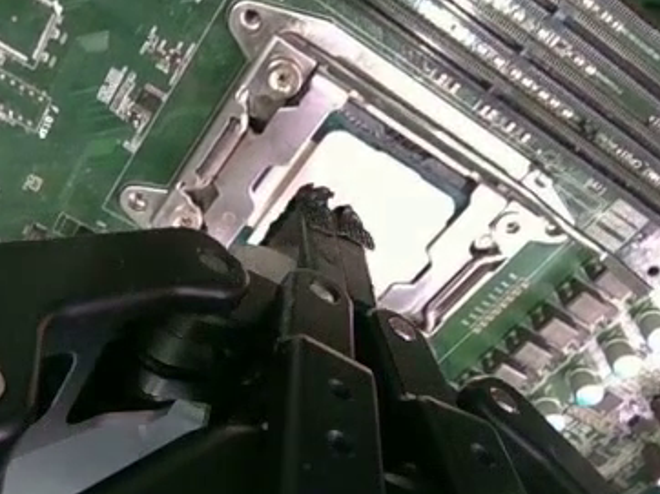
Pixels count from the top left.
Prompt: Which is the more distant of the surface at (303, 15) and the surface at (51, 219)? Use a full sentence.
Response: Of the two, the surface at (303, 15) and the surface at (51, 219), the farther is the surface at (51, 219).

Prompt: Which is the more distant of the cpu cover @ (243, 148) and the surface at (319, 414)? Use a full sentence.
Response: Of the two, the cpu cover @ (243, 148) and the surface at (319, 414), the farther is the cpu cover @ (243, 148).

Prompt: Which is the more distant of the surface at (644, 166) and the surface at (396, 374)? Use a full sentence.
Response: Of the two, the surface at (644, 166) and the surface at (396, 374), the farther is the surface at (644, 166).

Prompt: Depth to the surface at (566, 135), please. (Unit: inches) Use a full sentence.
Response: The distance from the camera to the surface at (566, 135) is 7.0 inches.

